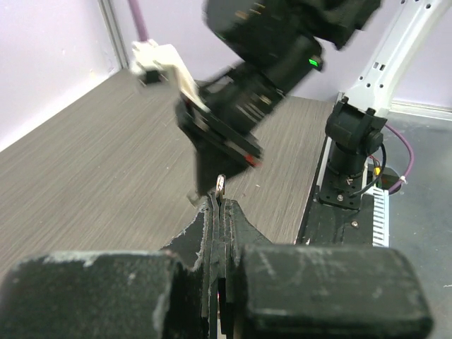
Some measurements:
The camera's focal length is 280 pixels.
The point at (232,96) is 26.1 centimeters above the table.
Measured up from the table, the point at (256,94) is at 26.2 centimeters.
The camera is 39.6 centimeters above the table.
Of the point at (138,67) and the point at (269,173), the point at (269,173) is lower.
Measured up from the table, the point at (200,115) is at 25.2 centimeters.
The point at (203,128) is 23.4 centimeters above the table.
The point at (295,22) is 32.2 centimeters above the table.
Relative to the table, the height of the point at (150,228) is 0.0 centimeters.
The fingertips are 28.0 centimeters off the table.
